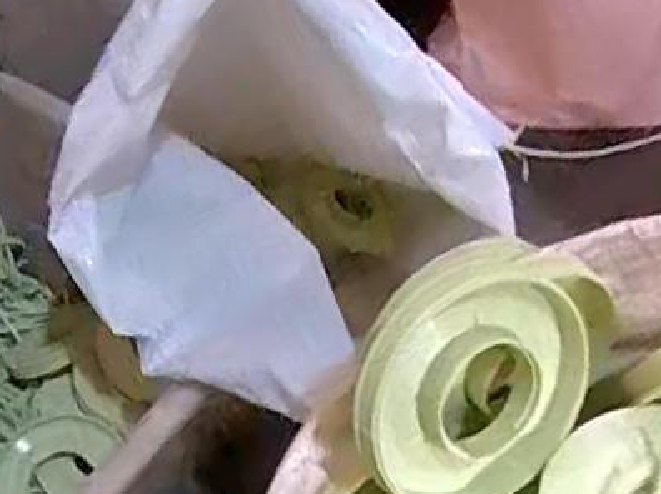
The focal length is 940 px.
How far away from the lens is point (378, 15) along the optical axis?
2.074 ft

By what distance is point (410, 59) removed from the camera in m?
0.64

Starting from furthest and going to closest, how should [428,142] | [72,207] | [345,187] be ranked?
[345,187], [72,207], [428,142]

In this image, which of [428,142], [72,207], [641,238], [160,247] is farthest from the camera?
[160,247]

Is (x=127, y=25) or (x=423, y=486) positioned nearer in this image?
(x=423, y=486)

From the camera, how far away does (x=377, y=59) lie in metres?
0.63

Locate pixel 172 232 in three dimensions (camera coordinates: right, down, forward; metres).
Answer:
(-0.143, -0.014, 0.842)

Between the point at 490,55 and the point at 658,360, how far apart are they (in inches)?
41.67

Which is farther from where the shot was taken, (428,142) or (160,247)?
(160,247)

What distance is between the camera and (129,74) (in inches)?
26.44

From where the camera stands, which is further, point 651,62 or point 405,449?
point 651,62

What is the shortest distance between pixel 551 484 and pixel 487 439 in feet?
0.13

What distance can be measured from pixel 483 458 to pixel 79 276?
1.229ft

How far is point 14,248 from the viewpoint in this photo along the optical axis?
3.428 ft

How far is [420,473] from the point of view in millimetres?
485

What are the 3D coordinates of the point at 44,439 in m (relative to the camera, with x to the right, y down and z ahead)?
(-0.267, 0.180, 0.858)

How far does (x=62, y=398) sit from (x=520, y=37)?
0.89 m

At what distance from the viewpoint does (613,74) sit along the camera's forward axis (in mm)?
1421

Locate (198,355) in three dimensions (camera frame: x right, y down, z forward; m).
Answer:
(-0.104, 0.086, 0.737)

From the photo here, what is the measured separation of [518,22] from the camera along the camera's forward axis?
1.43m

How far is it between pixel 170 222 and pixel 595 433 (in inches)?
18.26

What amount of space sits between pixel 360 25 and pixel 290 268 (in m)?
0.25

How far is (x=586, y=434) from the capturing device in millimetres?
502
